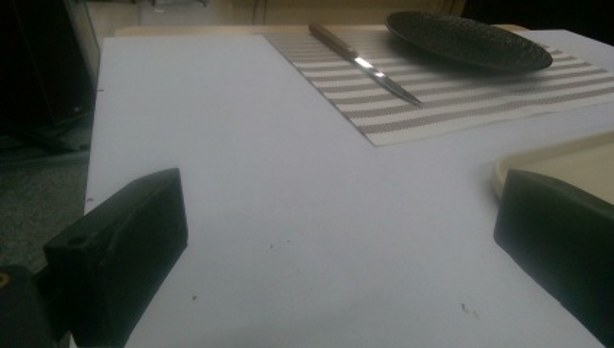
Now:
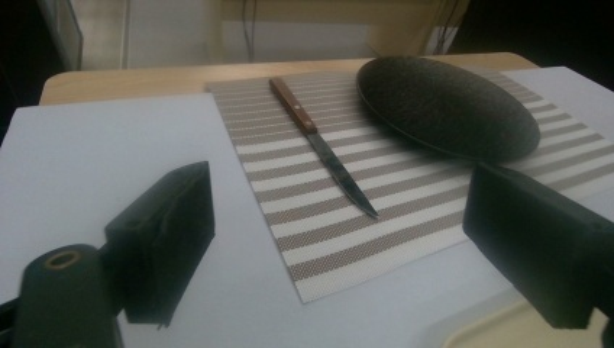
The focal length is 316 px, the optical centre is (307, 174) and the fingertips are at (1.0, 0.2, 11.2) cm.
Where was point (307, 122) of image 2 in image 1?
[349, 49]
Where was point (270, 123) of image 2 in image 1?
[316, 52]
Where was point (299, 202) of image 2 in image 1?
[354, 94]
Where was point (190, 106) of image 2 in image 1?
[246, 41]
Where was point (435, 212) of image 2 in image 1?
[468, 106]
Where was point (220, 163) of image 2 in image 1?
[282, 71]
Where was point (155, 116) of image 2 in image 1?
[219, 45]
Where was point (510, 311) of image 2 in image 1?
[554, 147]
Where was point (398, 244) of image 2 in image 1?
[443, 120]
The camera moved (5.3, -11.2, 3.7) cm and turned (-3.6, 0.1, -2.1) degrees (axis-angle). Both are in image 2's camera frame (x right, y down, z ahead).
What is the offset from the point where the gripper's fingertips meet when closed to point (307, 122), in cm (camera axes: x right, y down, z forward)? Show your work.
Match in image 1: (349, 49)
Lens distortion: small
Without the rotation = (349, 49) rotated by (3.6, -0.1, 2.1) degrees = (355, 27)
Parallax in y = 27 - 122 = -95 px
Pixels from centre = 27 - 174 = -147 px
Depth = (focal length * move down - pixels from centre * move ahead) / parallax = (316 * (-11.2) - (-147) * 3.7) / (-95) = (-3539.2 - (-543.9)) / (-95) = -2995.3 / (-95) = 31.5 cm
Right of the camera = (x - centre x) * depth / focal length = (307 - 307) * 31.5 / 316 = 0.0 cm
Down from the camera = (y - centre y) * depth / focal length = (122 - 174) * 31.5 / 316 = -5.2 cm
From the fingertips = (right, down, depth) - fingertips = (0.0, -5.2, 31.5) - (1.0, 0.2, 11.2) = (-1.0, -5.4, 20.3) cm
Is that point where the fingertips would close? no
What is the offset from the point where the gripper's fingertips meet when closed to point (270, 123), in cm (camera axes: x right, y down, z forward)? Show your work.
Match in image 1: (316, 52)
Lens distortion: small
Without the rotation = (316, 52) rotated by (3.6, -0.1, 2.1) degrees = (321, 29)
Parallax in y = 29 - 123 = -94 px
Pixels from centre = 29 - 174 = -145 px
Depth = (focal length * move down - pixels from centre * move ahead) / parallax = (316 * (-11.2) - (-145) * 3.7) / (-94) = (-3539.2 - (-536.5)) / (-94) = -3002.7 / (-94) = 31.9 cm
Right of the camera = (x - centre x) * depth / focal length = (270 - 307) * 31.9 / 316 = -3.7 cm
Down from the camera = (y - centre y) * depth / focal length = (123 - 174) * 31.9 / 316 = -5.1 cm
From the fingertips = (right, down, depth) - fingertips = (-3.7, -5.1, 31.9) - (1.0, 0.2, 11.2) = (-4.7, -5.3, 20.7) cm
Is that point where the fingertips would close? no
